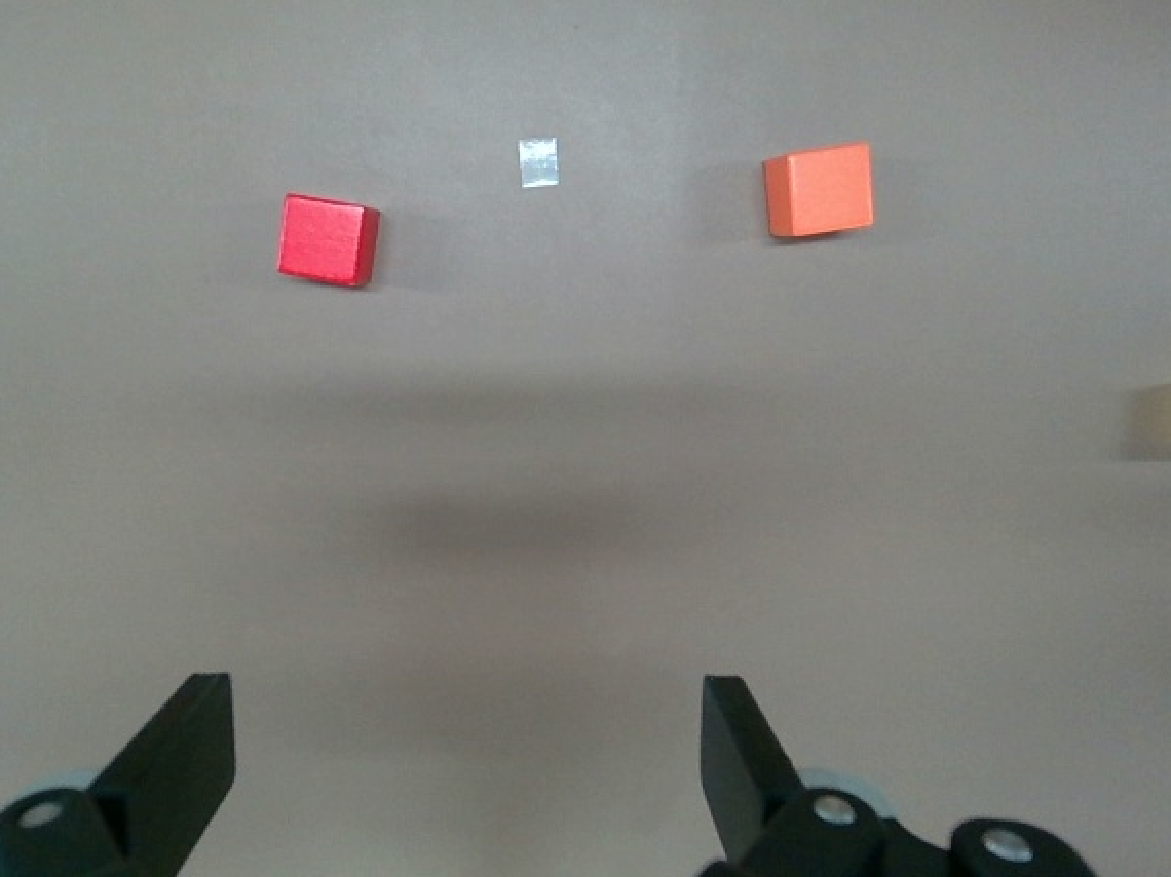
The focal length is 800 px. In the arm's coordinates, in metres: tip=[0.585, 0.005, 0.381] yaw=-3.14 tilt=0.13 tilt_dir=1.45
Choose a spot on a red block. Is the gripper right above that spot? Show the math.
Red block: at (329, 239)
Going straight down, the gripper lands at: (513, 364)
Error right in the image ≈ -0.110 m
Error up in the image ≈ 0.086 m
Image right, in the arm's axes = (cos(yaw), sin(yaw)) = (cos(-3.14), sin(-3.14)) = (-1.000, -0.002)
Image up, in the arm's axes = (-sin(yaw), cos(yaw)) = (0.002, -1.000)
Move = error right × image right + error up × image up = -0.110 × (-1.000, -0.002) + 0.086 × (0.002, -1.000) = (0.110, -0.086) m
Target = tip + move = (0.585, 0.005) + (0.110, -0.086) = (0.695, -0.081) m
Length of the move = √(0.110² + (-0.086)²) = 0.140 m
Lined up (within 0.02 m)? 0.140 ≥ 0.02, so no
